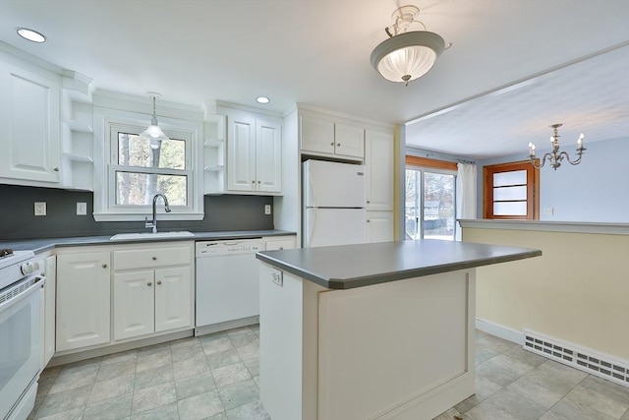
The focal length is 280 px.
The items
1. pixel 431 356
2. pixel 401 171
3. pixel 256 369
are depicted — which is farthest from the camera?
pixel 401 171

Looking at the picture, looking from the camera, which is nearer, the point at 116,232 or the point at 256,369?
the point at 256,369

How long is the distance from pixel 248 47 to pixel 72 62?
1.35 m

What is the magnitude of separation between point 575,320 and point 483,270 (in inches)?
29.4

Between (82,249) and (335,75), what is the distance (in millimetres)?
2380

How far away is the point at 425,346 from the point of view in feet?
5.04

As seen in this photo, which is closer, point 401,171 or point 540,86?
point 540,86

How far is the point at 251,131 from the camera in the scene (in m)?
2.97

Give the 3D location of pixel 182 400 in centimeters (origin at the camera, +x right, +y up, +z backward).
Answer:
(-81, -116, -169)

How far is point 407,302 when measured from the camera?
147cm

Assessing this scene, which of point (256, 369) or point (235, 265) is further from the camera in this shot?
point (235, 265)

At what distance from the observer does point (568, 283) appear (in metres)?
2.22

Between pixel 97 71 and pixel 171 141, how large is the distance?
869 millimetres

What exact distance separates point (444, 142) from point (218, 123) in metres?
3.62

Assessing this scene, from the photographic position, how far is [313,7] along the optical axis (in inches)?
59.9

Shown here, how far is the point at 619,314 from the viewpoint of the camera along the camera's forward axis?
1.98 m

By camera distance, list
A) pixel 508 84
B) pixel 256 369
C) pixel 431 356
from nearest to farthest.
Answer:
pixel 431 356
pixel 256 369
pixel 508 84

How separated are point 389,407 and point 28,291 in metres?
2.00

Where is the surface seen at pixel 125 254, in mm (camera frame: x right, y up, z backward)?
(-1518, -355, -2223)

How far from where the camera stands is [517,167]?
547cm

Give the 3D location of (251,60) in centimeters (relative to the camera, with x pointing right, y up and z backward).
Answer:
(-47, 111, -206)

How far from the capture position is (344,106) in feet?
9.61

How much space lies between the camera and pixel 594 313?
2.09 metres
